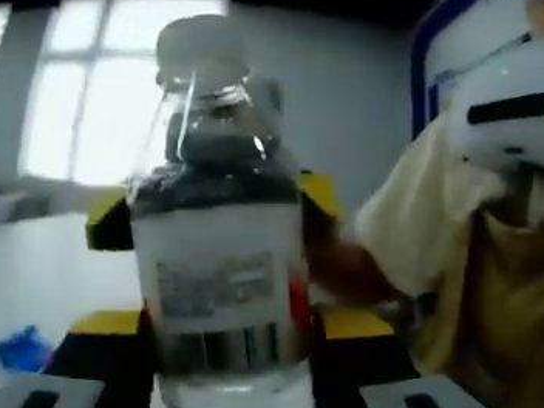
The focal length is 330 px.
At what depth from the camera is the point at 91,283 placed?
805 mm

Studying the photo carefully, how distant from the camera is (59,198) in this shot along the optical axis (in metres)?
2.280

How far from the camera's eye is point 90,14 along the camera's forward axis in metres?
2.207

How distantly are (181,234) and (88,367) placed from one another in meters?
0.041

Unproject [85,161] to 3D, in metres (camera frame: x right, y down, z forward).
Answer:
(-1.470, -0.314, 2.288)

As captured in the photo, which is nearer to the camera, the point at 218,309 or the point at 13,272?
the point at 218,309

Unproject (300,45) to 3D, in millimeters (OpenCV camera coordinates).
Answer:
(257, -1248, 2399)

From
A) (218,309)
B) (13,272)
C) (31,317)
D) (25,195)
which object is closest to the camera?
(218,309)

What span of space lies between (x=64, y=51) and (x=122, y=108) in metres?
0.856

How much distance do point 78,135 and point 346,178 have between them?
2167mm

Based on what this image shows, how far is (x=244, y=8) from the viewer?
234.5 cm

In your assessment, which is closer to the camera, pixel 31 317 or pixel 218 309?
pixel 218 309

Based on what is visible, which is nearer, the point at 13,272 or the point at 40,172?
the point at 13,272

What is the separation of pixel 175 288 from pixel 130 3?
300.0 centimetres

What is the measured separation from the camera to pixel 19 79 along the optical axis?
7.109 ft

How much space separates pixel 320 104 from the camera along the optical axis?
2429mm

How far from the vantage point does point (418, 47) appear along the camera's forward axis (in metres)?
2.259

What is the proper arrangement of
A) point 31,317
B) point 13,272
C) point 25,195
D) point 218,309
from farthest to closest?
point 25,195
point 13,272
point 31,317
point 218,309

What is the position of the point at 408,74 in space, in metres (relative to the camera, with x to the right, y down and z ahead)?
(1.214, -1.063, 2.505)

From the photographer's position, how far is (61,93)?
2232 mm

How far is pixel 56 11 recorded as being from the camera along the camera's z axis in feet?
7.098

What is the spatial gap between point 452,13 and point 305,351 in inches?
95.85

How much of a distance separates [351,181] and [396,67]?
1075 mm
